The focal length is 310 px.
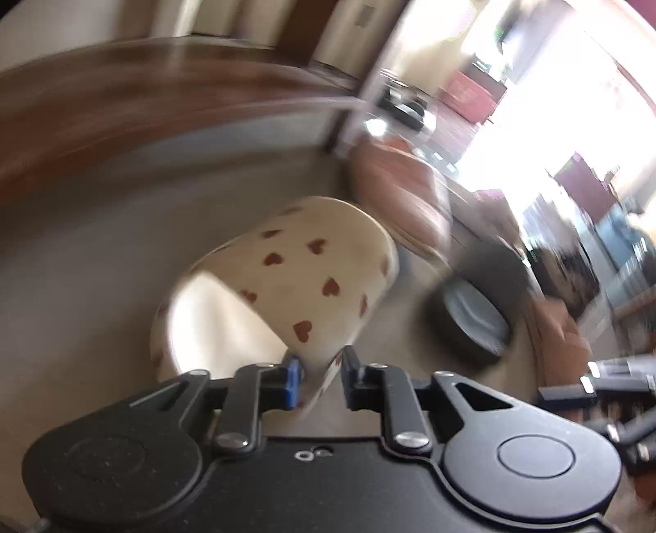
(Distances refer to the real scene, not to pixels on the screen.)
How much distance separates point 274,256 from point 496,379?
28.7cm

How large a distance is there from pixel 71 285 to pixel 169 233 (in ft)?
0.330

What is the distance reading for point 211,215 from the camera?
27.4cm

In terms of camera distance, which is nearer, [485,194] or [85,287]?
[85,287]

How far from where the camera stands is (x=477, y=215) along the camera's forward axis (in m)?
0.467

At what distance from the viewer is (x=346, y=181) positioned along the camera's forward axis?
1.354 ft

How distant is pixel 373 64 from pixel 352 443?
414mm

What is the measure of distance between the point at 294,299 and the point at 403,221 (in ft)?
0.590

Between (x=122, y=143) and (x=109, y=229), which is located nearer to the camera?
(x=122, y=143)

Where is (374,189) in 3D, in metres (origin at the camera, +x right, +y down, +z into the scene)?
(0.049, -0.093, 0.304)

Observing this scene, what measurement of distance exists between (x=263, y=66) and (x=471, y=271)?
0.380 metres

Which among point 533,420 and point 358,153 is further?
point 358,153

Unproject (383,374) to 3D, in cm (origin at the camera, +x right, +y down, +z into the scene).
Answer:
(1.9, 3.2, 10.0)

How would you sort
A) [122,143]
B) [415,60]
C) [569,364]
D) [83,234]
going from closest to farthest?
[122,143]
[83,234]
[569,364]
[415,60]

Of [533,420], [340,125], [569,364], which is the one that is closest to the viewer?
[533,420]

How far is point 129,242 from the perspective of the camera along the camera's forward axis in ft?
0.716

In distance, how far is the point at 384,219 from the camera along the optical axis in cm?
28.3

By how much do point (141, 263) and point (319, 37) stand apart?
397 millimetres

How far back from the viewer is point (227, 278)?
138 millimetres

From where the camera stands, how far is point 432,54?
1.495 m

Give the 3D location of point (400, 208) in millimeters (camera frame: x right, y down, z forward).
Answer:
(73, -70, 290)

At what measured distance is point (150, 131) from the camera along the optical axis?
16.3 centimetres

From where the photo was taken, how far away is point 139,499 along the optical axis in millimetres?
39
